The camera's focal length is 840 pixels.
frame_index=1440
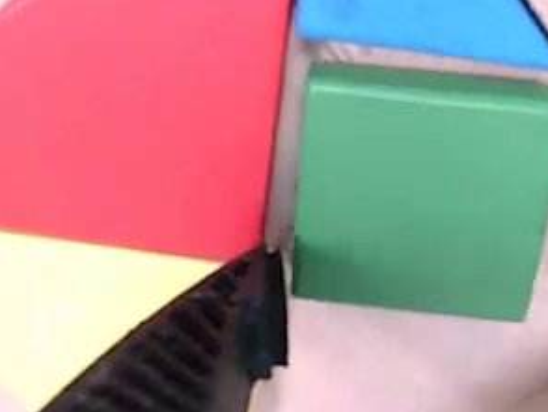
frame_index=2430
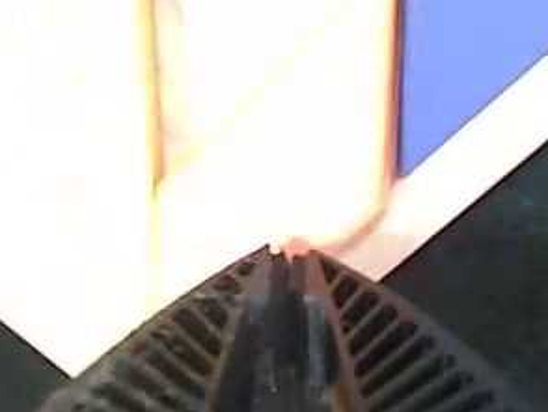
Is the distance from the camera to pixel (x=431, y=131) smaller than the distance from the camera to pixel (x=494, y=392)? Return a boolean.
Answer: False
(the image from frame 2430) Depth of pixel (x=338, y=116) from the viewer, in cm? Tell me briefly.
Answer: About 12.6cm.
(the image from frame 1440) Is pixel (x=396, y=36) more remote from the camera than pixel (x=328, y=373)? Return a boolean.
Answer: False
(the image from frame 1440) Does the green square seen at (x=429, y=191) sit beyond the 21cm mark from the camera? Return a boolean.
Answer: False
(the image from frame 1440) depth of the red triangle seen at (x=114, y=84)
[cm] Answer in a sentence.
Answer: I'd say 11.8cm.
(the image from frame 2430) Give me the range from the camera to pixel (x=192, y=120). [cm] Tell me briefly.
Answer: 13.4cm or so.
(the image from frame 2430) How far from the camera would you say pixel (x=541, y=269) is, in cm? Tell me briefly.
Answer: 13.9cm from the camera.
